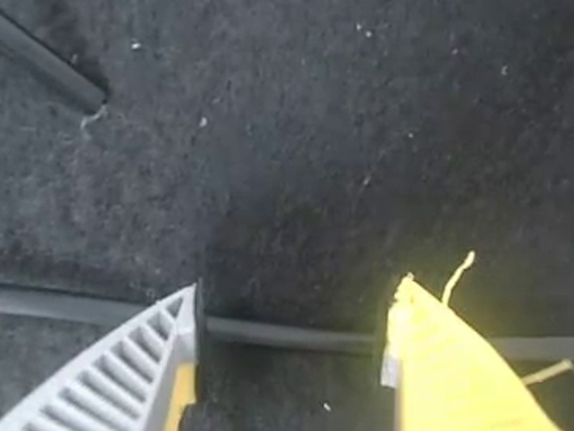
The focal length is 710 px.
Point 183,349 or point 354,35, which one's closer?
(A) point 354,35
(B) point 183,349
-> B
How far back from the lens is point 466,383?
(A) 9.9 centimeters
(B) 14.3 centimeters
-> A
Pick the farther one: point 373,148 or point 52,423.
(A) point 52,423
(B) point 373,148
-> B
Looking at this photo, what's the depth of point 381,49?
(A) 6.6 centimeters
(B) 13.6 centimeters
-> B
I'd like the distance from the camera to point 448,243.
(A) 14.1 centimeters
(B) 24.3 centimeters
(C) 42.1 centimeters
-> A
